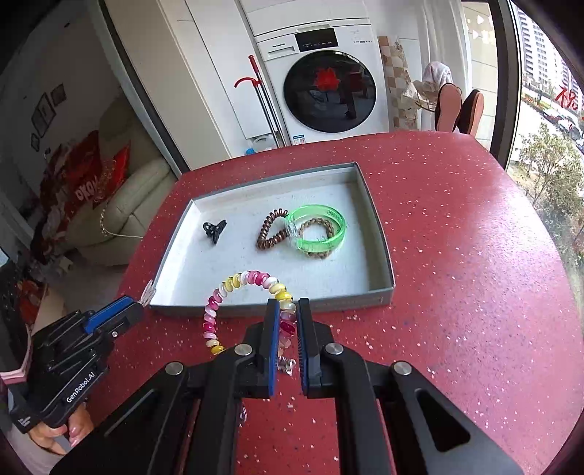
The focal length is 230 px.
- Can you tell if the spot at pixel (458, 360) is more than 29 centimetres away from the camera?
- no
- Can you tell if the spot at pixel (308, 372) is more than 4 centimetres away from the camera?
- yes
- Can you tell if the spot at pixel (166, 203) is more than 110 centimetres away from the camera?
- no
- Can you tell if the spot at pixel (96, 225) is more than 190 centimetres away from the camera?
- no
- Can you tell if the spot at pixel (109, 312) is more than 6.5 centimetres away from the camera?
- yes
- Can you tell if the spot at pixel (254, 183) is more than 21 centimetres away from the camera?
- yes
